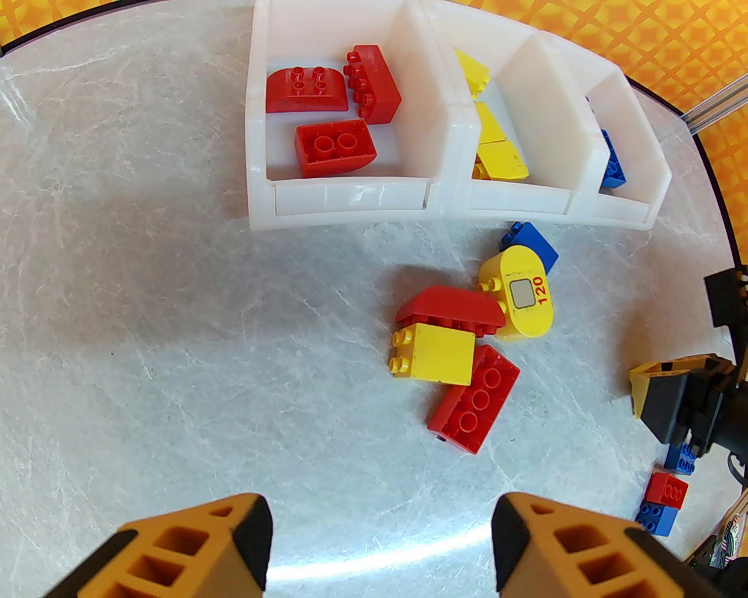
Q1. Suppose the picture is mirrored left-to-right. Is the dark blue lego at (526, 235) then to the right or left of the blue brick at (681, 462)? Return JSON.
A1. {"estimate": "right"}

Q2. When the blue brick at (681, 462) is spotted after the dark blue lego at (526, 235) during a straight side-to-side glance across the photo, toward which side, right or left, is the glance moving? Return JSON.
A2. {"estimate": "right"}

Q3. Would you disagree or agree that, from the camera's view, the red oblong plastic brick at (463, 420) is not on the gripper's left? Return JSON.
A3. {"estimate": "agree"}

